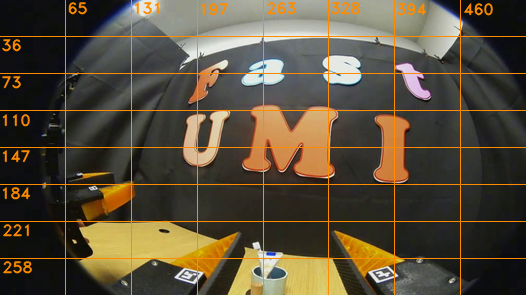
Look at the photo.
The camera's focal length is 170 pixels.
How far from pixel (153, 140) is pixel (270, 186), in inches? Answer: The distance separating pixel (270, 186) and pixel (153, 140) is roughly 33.0 inches.
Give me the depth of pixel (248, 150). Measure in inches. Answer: From the viewpoint of this photo, pixel (248, 150) is 27.8 inches away.
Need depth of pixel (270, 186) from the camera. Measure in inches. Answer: The range from the camera to pixel (270, 186) is 25.3 inches.
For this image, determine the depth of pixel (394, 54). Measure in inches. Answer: The camera is separated from pixel (394, 54) by 22.9 inches.
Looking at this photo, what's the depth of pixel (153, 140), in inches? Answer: The camera's distance to pixel (153, 140) comes out to 36.8 inches.
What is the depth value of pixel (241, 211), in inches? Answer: Along the camera's viewing axis, pixel (241, 211) is 26.3 inches out.
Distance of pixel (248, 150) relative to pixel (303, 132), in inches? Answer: distance from pixel (303, 132) to pixel (248, 150) is roughly 9.6 inches
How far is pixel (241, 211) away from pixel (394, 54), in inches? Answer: A straight line from pixel (241, 211) to pixel (394, 54) would be 49.7 inches long.
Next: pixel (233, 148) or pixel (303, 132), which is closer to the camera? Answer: Checking pixel (233, 148) against pixel (303, 132), the one with less depth is pixel (303, 132).
